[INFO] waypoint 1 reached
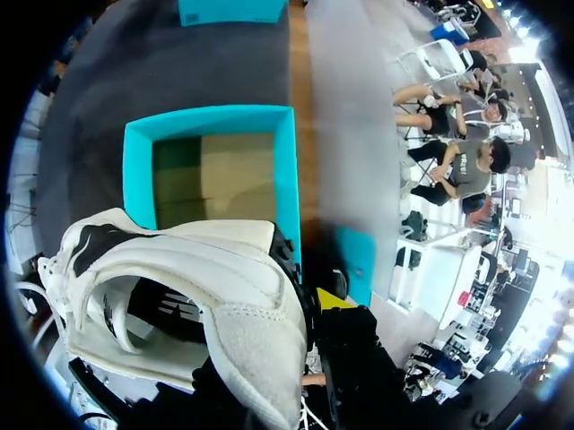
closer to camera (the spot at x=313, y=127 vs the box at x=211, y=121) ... the box at x=211, y=121
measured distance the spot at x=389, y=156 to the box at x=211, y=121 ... 62 cm
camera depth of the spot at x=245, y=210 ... 42 cm
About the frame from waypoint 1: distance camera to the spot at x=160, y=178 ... 33 cm
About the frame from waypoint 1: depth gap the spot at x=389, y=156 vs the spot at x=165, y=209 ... 29 cm
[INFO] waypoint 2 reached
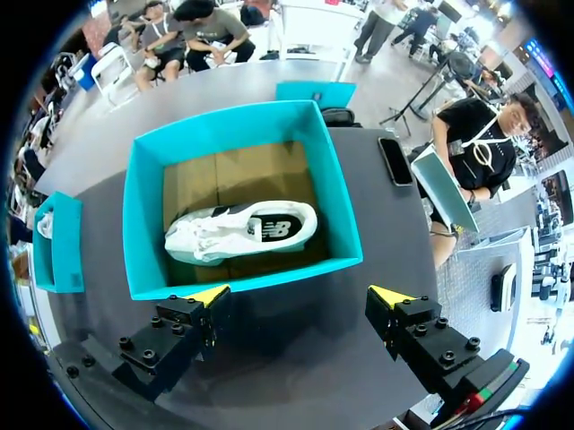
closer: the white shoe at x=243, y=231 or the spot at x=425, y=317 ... the spot at x=425, y=317
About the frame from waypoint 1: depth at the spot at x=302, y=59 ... 103 cm
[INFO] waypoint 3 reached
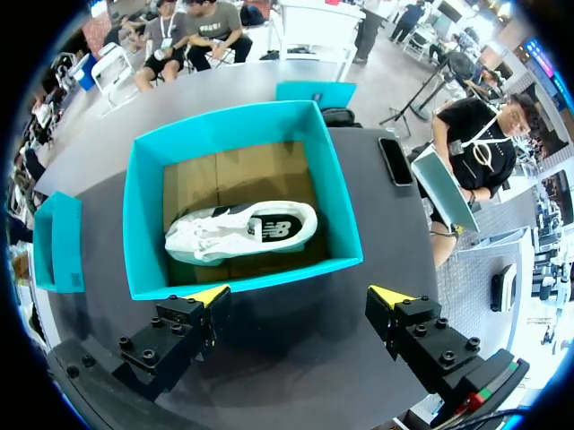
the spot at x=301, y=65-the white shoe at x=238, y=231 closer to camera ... the white shoe at x=238, y=231
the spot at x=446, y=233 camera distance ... 71 cm
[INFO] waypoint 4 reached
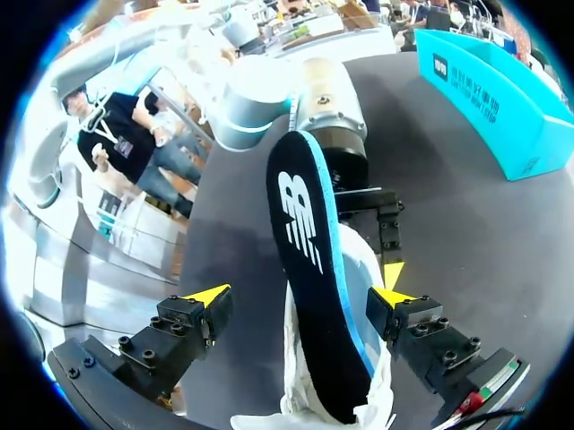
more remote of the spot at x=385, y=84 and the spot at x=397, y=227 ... the spot at x=385, y=84
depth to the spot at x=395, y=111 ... 29 cm
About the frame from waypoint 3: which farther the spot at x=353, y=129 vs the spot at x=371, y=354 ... the spot at x=353, y=129
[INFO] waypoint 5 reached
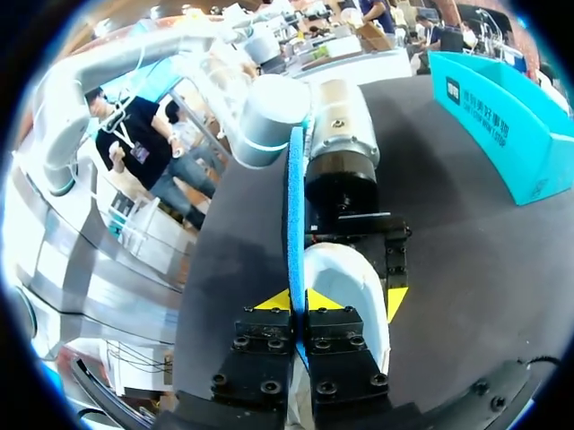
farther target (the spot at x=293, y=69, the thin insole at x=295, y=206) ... the spot at x=293, y=69
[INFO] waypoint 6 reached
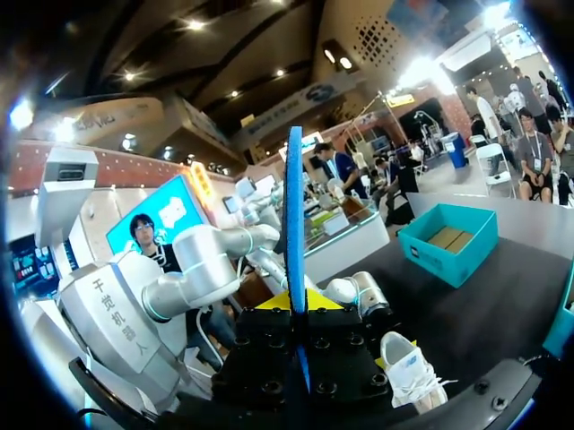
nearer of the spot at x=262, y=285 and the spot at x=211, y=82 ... the spot at x=262, y=285
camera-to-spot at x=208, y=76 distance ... 357 cm
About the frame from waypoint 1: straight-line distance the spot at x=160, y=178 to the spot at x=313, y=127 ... 105 cm
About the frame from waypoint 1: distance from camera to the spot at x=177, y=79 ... 30 cm
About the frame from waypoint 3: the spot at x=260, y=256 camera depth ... 37 cm
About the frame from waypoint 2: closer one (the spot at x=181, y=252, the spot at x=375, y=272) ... the spot at x=181, y=252
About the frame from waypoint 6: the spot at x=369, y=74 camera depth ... 468 cm
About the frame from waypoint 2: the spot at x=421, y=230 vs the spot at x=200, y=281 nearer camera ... the spot at x=200, y=281
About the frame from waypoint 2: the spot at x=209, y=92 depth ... 62 cm
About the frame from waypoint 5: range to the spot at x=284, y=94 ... 23 cm
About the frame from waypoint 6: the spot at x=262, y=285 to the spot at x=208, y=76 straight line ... 533 cm
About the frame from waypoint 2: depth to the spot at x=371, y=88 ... 165 cm
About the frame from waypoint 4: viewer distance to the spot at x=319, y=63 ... 23 cm
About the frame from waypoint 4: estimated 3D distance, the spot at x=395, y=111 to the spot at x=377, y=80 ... 16 cm
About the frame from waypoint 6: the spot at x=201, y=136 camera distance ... 463 cm
